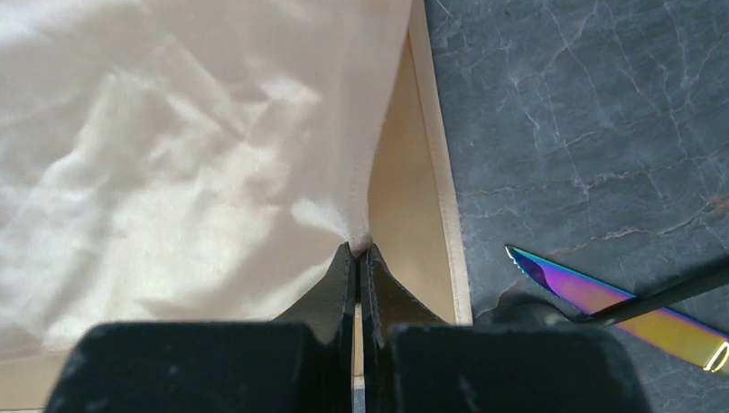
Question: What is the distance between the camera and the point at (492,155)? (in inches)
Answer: 7.1 inches

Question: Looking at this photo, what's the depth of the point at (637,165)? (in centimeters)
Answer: 17.2 centimeters

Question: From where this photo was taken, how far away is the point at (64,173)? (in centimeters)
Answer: 20.8 centimeters

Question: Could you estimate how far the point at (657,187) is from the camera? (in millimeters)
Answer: 173 millimeters

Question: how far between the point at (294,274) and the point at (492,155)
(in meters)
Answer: 0.114 meters

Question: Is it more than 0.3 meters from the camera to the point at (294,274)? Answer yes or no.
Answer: no

